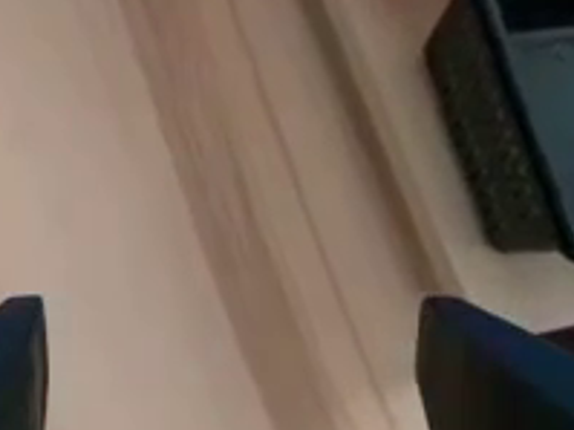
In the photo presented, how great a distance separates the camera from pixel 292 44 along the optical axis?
0.419 meters

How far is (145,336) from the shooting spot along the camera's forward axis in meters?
0.355

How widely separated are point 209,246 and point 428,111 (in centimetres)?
10.1

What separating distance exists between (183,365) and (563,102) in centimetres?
18.9

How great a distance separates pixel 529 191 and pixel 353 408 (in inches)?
4.58

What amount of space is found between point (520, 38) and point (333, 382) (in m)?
0.160

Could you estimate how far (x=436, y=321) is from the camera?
10.6 cm

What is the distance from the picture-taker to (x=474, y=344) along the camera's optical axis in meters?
0.096

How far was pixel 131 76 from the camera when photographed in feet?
1.248

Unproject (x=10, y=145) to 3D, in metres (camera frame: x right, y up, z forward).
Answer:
(-0.107, 0.027, 0.350)

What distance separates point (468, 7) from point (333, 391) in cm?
15.8

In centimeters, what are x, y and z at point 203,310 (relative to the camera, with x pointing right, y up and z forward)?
(-3.4, -3.7, 36.8)

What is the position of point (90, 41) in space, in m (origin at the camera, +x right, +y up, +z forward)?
(-0.081, 0.072, 0.376)

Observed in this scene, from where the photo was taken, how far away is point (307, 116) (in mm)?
413

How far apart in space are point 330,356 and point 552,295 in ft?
0.289

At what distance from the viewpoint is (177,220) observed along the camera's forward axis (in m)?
0.373

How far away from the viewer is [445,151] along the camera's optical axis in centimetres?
37.2

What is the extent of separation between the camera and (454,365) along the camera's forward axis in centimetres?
10.0
